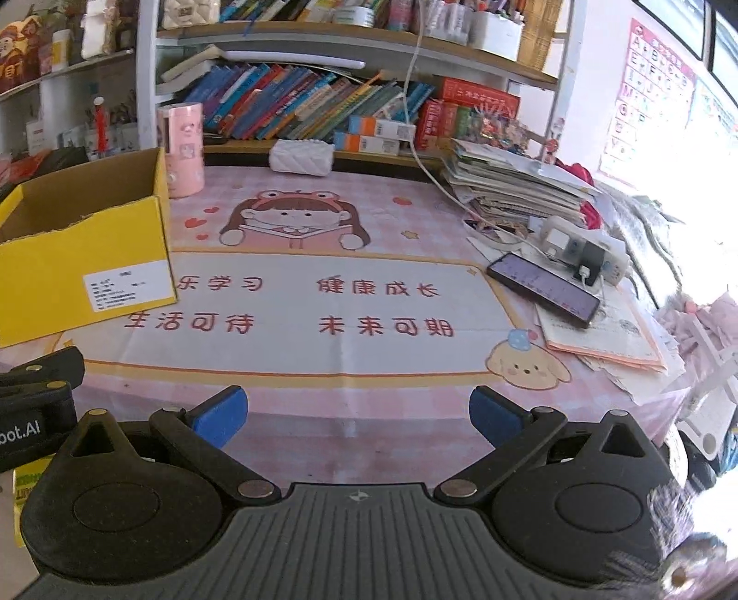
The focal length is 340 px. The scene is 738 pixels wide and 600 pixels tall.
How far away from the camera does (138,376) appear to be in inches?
9.54

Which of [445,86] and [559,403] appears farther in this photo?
[445,86]

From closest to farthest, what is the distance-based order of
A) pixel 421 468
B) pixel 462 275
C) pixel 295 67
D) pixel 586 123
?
1. pixel 421 468
2. pixel 462 275
3. pixel 295 67
4. pixel 586 123

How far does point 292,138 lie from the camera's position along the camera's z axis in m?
0.731

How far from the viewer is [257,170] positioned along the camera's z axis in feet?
2.153

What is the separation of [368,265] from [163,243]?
23.6 centimetres

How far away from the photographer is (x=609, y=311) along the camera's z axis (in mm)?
389

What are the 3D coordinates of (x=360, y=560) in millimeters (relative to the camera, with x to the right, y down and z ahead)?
(0, 37, 40)

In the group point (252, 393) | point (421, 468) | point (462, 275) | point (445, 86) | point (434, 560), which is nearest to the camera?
point (434, 560)

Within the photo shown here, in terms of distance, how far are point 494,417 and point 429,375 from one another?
0.613 feet

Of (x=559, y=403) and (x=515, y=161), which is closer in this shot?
(x=559, y=403)

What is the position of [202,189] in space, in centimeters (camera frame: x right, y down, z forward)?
(-27.8, -21.1, 55.1)

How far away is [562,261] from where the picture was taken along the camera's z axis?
47.0cm

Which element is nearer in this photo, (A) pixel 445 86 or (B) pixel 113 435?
(B) pixel 113 435

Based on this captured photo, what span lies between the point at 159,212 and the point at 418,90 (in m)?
0.672

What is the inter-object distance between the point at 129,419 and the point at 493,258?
48.6cm

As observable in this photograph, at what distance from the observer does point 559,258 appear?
1.527 feet

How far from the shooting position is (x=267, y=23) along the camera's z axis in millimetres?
497

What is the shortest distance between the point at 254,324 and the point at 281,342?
0.034 meters

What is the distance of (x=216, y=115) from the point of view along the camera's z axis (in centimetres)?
66.5

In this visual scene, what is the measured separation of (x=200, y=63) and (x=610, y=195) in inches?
47.95

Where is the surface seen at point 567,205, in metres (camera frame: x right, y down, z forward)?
(0.387, -0.188, 0.531)

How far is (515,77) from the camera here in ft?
2.156
